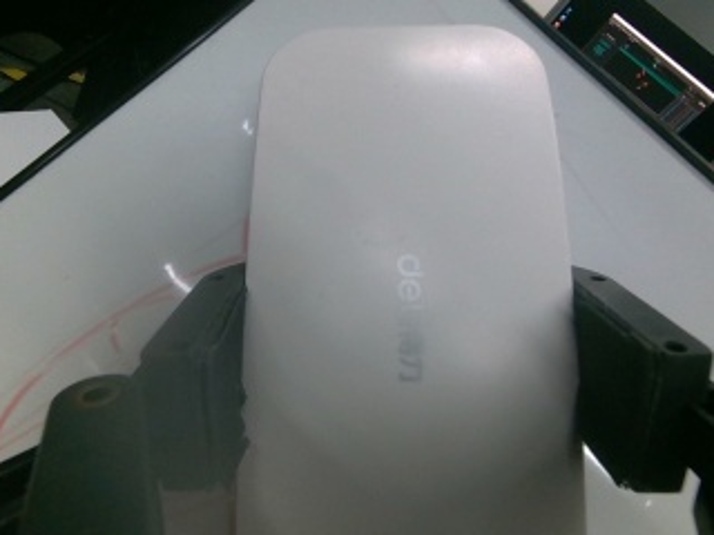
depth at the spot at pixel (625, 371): 7cm
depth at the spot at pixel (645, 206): 13cm
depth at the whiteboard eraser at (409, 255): 9cm
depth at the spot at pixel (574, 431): 8cm
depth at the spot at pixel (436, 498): 8cm
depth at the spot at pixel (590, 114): 13cm
